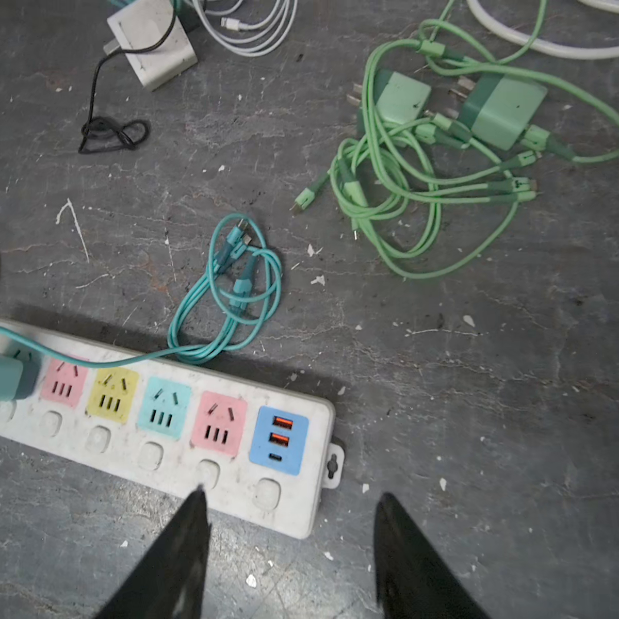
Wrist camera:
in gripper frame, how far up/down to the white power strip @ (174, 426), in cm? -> Shift 8.6 cm down.
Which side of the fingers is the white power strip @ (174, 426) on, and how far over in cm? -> Around 7.8 cm left.
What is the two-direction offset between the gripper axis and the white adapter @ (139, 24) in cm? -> About 13.2 cm left and 16.2 cm up.
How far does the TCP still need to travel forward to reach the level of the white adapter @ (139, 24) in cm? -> Around 32.8 cm to go.
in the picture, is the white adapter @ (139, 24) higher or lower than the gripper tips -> In the picture, the white adapter @ (139, 24) appears higher than the gripper tips.
